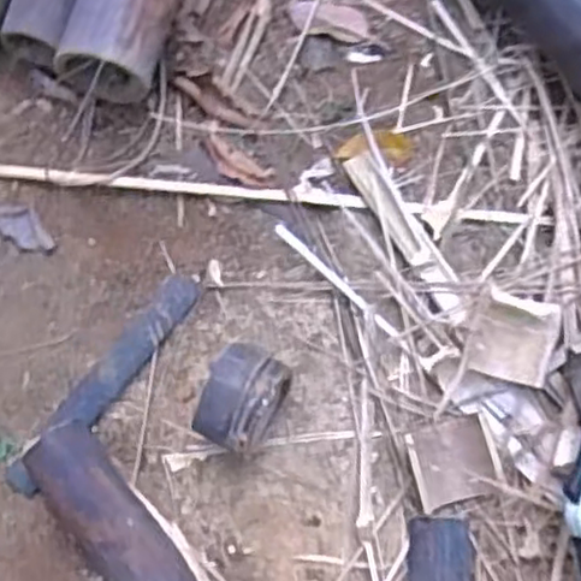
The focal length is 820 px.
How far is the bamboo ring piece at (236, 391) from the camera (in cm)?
64.3
